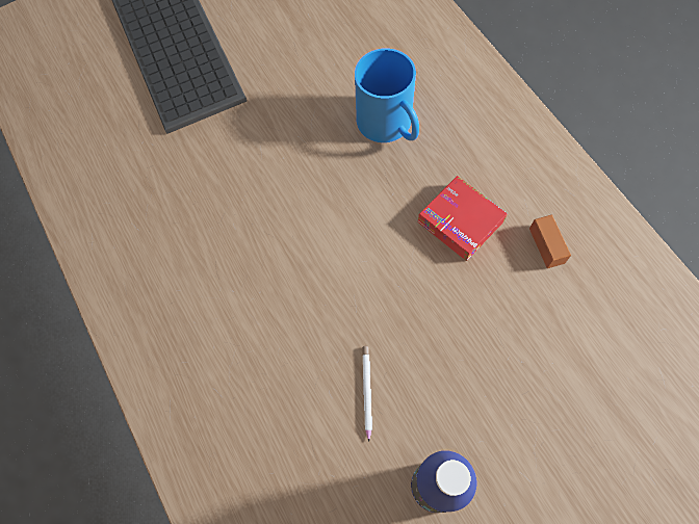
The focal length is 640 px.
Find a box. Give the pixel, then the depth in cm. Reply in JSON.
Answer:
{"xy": [462, 217], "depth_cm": 84.1}

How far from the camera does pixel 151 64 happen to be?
968mm

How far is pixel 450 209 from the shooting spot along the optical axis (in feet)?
2.778

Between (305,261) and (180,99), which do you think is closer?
(305,261)

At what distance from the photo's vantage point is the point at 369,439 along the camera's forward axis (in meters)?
0.762

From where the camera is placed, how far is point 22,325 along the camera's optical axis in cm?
177.6

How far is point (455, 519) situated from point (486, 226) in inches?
14.21

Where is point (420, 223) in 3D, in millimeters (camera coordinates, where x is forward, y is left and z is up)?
(864, -96, 53)

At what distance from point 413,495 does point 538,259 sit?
0.341 meters

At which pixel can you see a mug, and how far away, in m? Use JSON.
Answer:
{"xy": [386, 81], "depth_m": 0.912}

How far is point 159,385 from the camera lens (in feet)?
2.620

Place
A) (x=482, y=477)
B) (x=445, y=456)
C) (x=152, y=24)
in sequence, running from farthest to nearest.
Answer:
(x=152, y=24) → (x=482, y=477) → (x=445, y=456)

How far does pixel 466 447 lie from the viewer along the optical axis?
75.9 cm

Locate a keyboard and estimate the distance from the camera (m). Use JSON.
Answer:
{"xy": [179, 59], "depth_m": 0.969}

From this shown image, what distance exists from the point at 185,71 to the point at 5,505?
1283mm

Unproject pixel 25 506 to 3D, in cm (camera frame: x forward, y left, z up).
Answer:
(159.3, 83.0, -62.8)

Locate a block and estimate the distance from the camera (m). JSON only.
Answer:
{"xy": [549, 241], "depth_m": 0.821}

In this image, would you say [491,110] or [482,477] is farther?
[491,110]

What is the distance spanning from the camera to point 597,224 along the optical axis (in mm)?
861

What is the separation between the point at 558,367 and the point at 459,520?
0.219 m

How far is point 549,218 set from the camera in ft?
2.731
